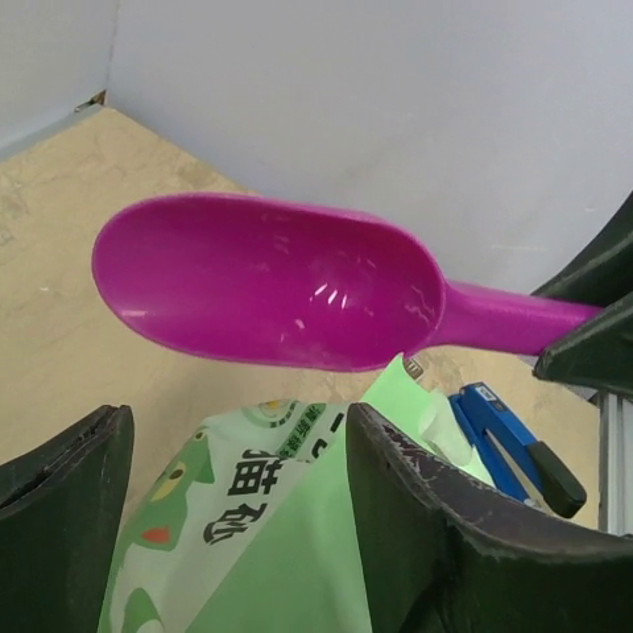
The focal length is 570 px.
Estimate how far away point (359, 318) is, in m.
0.203
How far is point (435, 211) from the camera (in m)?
0.646
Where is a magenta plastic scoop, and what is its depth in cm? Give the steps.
Pixel: (256, 280)
Endpoints: (334, 369), (355, 211)
Size in the image = sqrt((355 - 334)**2 + (369 - 211)**2) = 159 px
Actual size ~ 5.7 cm
Distance = focal length * actual size / size in the image = 570 * 5.7 / 159 = 20.4 cm
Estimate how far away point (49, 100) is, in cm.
65.1
